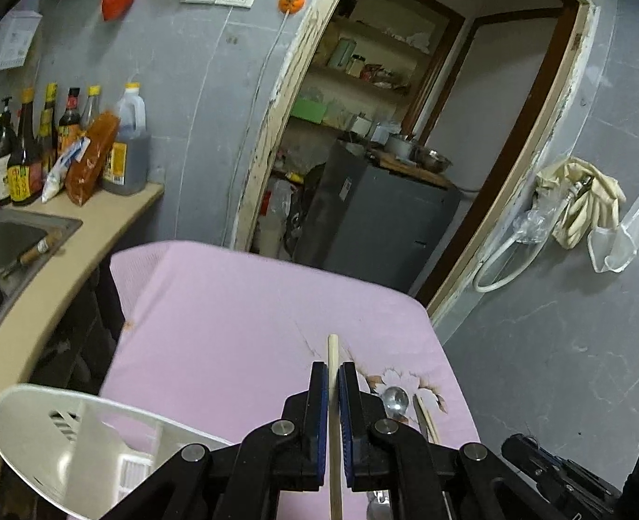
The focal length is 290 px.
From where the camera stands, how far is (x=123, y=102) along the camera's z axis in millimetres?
444

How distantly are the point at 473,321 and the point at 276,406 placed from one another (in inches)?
35.24

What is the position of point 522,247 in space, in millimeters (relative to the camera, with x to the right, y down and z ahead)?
(637, -60, 751)

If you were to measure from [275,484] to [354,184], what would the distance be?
3.685 feet

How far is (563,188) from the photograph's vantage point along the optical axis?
57.2 centimetres

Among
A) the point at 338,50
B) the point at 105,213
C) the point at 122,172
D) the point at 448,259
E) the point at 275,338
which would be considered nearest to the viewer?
the point at 275,338

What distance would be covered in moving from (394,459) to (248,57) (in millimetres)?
690

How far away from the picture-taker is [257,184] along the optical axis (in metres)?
0.690

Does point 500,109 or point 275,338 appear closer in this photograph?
point 275,338

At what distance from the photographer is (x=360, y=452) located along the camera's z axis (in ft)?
0.213

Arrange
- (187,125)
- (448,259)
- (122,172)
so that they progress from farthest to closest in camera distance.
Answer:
(448,259) → (187,125) → (122,172)

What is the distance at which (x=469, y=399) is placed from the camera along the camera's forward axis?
836 millimetres

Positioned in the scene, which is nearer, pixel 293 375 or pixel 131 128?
pixel 293 375

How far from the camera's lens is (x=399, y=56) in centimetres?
159.7

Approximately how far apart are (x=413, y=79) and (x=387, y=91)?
22.1cm

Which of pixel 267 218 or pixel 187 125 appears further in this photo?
pixel 267 218

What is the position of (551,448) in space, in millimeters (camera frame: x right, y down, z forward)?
(634, 486, 462)

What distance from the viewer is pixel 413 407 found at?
349 mm

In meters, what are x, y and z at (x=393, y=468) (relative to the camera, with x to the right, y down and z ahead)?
(0.019, 0.053, 0.058)

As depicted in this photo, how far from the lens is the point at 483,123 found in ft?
3.699

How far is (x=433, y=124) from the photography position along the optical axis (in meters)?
1.596

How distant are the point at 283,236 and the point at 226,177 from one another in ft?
3.668

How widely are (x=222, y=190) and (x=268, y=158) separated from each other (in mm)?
135
